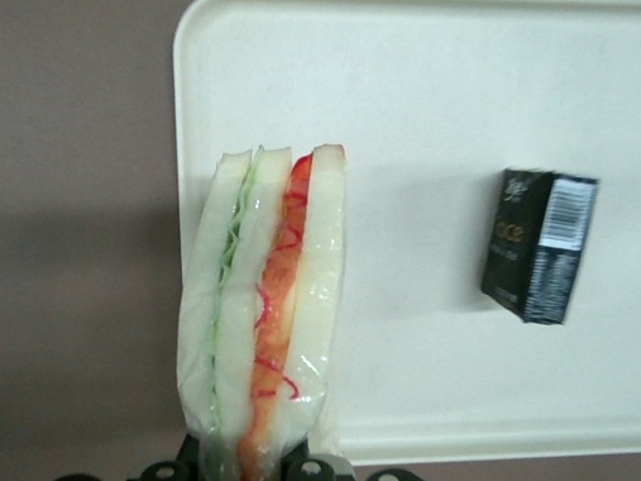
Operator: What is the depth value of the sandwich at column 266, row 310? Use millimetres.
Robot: Depth: 134mm.
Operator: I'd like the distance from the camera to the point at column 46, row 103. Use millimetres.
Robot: About 258mm from the camera.
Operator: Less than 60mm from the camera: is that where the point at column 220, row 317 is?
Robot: no
